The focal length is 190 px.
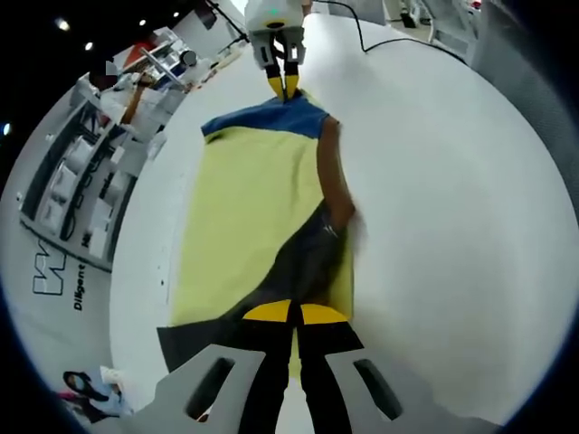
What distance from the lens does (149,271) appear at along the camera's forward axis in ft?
0.952

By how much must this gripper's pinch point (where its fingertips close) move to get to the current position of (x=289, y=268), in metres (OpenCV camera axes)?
(0.000, -0.012, 0.014)

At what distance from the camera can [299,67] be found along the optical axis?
335 mm

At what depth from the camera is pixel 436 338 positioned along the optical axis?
0.085 meters

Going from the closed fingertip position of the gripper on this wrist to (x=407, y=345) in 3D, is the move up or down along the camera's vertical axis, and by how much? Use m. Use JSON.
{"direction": "down", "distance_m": 0.039}

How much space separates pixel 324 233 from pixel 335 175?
0.192 feet

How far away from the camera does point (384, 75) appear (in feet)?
0.675

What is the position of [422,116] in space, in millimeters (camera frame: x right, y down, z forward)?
(142, -110, 154)

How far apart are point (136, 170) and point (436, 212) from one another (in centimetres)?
230.5

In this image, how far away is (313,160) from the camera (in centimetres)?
19.2

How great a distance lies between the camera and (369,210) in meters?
0.149

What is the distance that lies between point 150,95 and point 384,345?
1660 mm

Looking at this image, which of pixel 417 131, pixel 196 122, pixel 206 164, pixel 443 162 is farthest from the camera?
pixel 196 122

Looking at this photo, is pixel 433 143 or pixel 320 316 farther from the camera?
pixel 433 143

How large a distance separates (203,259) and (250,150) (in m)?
0.155

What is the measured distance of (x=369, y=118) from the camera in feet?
0.611

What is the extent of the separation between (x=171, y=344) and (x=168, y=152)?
0.597 metres

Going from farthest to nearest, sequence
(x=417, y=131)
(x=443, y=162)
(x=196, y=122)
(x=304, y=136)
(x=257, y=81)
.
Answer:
(x=196, y=122)
(x=257, y=81)
(x=304, y=136)
(x=417, y=131)
(x=443, y=162)

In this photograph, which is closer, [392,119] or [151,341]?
[392,119]

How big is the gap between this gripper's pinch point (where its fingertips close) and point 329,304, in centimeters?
3.3

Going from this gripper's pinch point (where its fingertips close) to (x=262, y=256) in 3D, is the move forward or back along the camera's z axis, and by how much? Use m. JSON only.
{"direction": "forward", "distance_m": 0.048}

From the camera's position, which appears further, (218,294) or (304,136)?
(304,136)

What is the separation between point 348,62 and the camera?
10.26 inches

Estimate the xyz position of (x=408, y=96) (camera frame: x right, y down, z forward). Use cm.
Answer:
(14.3, -15.0, 17.3)

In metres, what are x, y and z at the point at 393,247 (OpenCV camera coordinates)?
(0.074, 0.023, 0.129)

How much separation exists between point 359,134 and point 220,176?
189 mm

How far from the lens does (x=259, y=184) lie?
21.3cm
